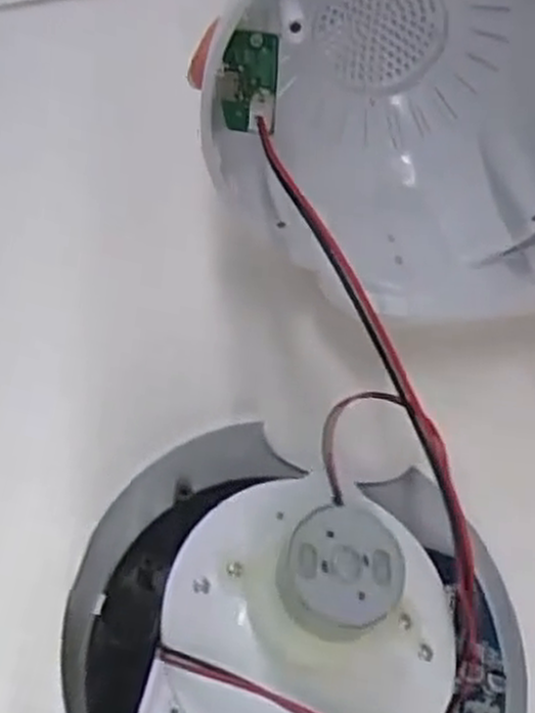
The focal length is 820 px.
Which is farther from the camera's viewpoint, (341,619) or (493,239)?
(493,239)

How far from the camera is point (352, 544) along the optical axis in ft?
0.557

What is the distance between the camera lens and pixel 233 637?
17.9cm

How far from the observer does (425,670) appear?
0.606 ft

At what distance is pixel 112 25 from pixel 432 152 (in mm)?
134

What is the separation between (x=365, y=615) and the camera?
6.42 inches

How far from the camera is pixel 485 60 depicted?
239 mm

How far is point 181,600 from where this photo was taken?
182mm

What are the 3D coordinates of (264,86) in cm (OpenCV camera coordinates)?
(-0.1, -7.1, 20.8)

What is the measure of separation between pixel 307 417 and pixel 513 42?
128 mm

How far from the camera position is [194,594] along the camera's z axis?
0.599 feet

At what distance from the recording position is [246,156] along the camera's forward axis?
0.221 meters

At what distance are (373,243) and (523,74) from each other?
0.214 feet

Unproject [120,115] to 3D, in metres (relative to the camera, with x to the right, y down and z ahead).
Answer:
(-0.054, -0.089, 0.291)

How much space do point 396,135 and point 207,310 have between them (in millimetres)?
84

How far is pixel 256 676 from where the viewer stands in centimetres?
17.6

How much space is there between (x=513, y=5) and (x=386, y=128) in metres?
0.051

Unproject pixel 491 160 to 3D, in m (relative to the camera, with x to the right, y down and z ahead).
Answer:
(0.068, -0.060, 0.242)
